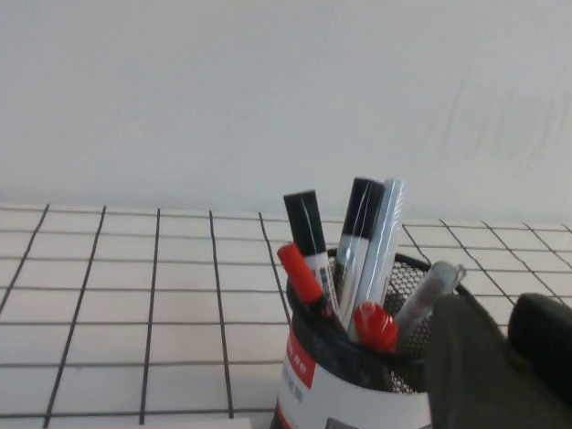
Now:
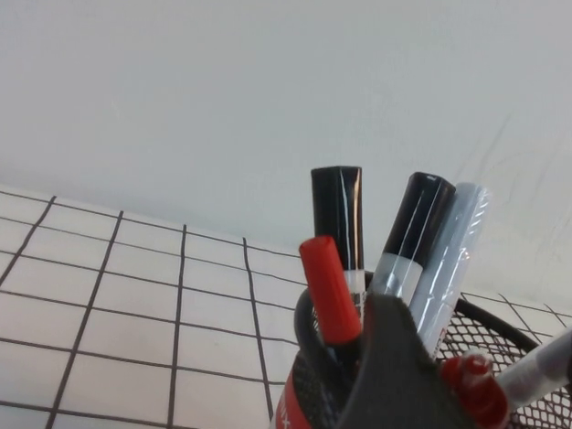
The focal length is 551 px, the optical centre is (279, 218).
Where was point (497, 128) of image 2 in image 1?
[454, 87]
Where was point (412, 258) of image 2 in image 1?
[360, 236]
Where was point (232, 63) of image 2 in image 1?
[225, 77]
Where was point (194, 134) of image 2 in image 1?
[204, 138]
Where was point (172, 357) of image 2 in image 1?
[219, 316]
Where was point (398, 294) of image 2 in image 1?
[353, 262]
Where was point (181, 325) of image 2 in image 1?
[221, 292]
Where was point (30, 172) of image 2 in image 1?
[83, 190]
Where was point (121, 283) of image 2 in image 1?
[171, 268]
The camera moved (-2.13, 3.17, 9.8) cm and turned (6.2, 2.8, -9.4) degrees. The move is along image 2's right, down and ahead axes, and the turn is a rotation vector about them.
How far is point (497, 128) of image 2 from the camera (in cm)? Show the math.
Match in image 1: (454, 87)
Lens distortion: small
With the camera's turn undone = (454, 87) rotated by (-6.2, -2.8, 9.4) degrees = (436, 177)
Disparity in x = 436 - 497 = -61 px
Pixels from centre = 436 - 279 = 157 px
Depth = (focal length * move right - pixels from centre * move ahead) / disparity = (551 * (-2.13) - 157 * 9.8) / (-61) = (-1173.63 - 1538.6) / (-61) = -2712.23 / (-61) = 44.5 cm
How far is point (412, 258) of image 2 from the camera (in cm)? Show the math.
Match in image 1: (360, 236)
Lens distortion: small
With the camera's turn undone = (360, 236) rotated by (-6.2, -2.8, 9.4) degrees = (325, 307)
Disparity in x = 325 - 412 = -87 px
Pixels from centre = 325 - 279 = 46 px
Depth = (focal length * move right - pixels from centre * move ahead) / disparity = (551 * (-2.13) - 46 * 9.8) / (-87) = (-1173.63 - 450.8) / (-87) = -1624.43 / (-87) = 18.7 cm
